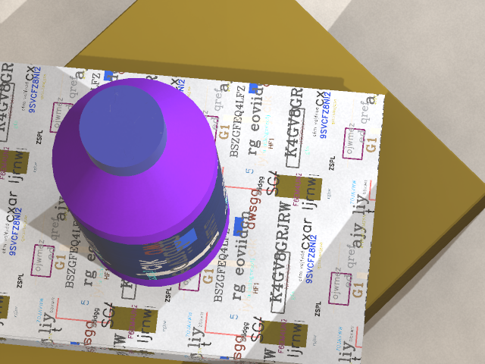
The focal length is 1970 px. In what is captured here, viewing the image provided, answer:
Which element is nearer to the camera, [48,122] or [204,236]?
[204,236]

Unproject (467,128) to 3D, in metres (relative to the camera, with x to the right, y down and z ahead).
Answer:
(0.101, -0.024, 0.883)

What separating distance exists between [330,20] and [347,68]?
49 mm

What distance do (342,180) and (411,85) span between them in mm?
84

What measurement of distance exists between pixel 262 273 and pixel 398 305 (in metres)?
0.078

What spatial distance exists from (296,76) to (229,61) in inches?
1.19

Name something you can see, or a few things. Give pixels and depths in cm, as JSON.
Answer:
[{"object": "bottle", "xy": [142, 180], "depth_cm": 70.8}]

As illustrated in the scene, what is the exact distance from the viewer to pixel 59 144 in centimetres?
73.1

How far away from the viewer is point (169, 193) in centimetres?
71.7

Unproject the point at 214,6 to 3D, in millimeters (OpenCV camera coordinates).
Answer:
(-12, -77, 865)

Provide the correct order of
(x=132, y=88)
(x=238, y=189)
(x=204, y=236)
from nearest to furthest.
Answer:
1. (x=132, y=88)
2. (x=204, y=236)
3. (x=238, y=189)

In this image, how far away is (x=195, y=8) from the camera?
2.840 feet

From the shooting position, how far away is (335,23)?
35.34 inches

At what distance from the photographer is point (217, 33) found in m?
0.862

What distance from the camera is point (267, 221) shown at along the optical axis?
82.3 centimetres

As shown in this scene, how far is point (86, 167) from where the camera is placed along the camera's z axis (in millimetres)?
712

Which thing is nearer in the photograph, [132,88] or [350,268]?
[132,88]

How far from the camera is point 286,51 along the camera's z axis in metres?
0.859
